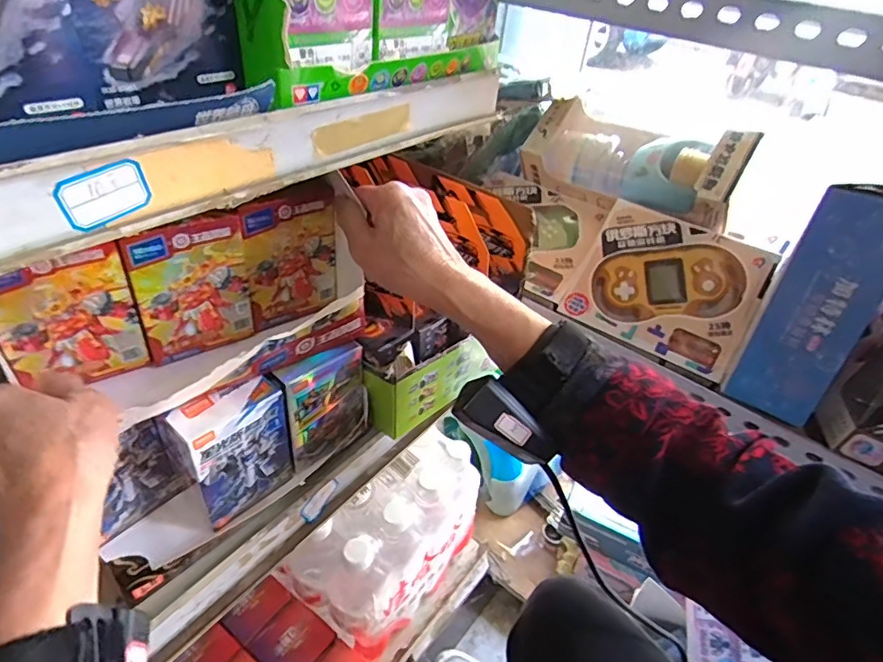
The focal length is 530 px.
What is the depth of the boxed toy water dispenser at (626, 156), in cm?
58.8
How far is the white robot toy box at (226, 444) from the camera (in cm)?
39.3
